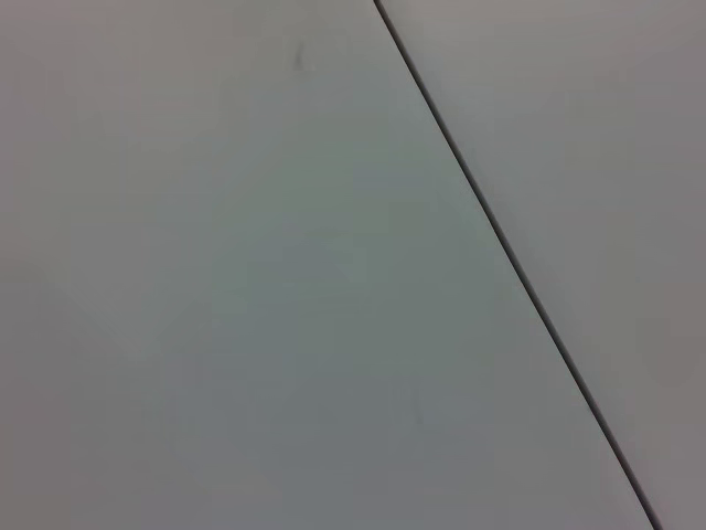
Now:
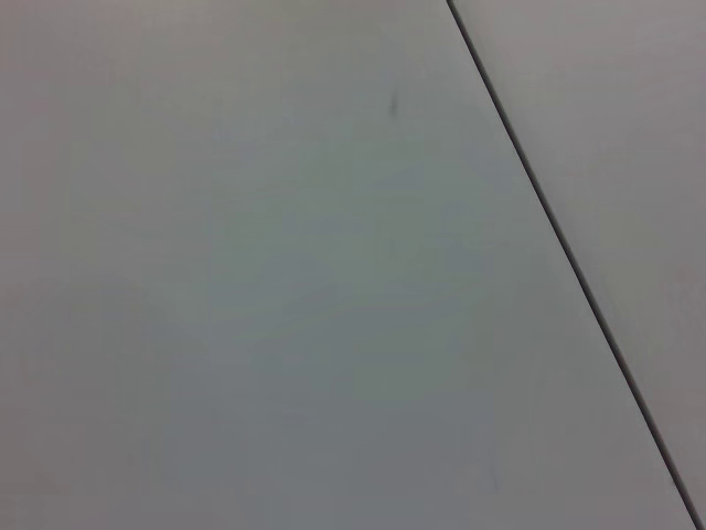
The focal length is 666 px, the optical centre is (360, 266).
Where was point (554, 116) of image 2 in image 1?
[458, 61]
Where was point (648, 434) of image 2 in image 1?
[561, 363]
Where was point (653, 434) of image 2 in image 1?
[566, 363]
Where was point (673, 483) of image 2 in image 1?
[587, 407]
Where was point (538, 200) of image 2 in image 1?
[448, 145]
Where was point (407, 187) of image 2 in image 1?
[318, 138]
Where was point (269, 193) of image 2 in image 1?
[174, 152]
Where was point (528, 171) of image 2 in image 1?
[437, 117]
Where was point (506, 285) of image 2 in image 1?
[421, 231]
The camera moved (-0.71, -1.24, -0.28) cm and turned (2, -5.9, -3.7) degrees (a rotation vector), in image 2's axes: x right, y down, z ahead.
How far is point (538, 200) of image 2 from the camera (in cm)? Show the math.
Same point in image 1: (448, 145)
Lens distortion: small
With the camera's turn undone = (448, 145) rotated by (-2, 5.9, 3.7) degrees = (525, 175)
Disparity in y = 175 − 200 = -25 px
Pixels from centre = 175 − 266 = -91 px
Depth = (focal length × move down − pixels from centre × move ahead) ÷ disparity = (666 × (-1.24) − (-91) × (-0.28)) ÷ (-25) = (-825.84 − 25.48) ÷ (-25) = -851.32 ÷ (-25) = 34.1 cm
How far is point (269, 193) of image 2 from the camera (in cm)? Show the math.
Same point in image 1: (174, 152)
Lens distortion: small
With the camera's turn undone = (174, 152) rotated by (-2, 5.9, 3.7) degrees = (254, 169)
Disparity in y = 169 − 193 = -24 px
Pixels from centre = 169 − 266 = -97 px
Depth = (focal length × move down − pixels from centre × move ahead) ÷ disparity = (666 × (-1.24) − (-97) × (-0.28)) ÷ (-24) = (-825.84 − 27.16) ÷ (-24) = -853 ÷ (-24) = 35.5 cm
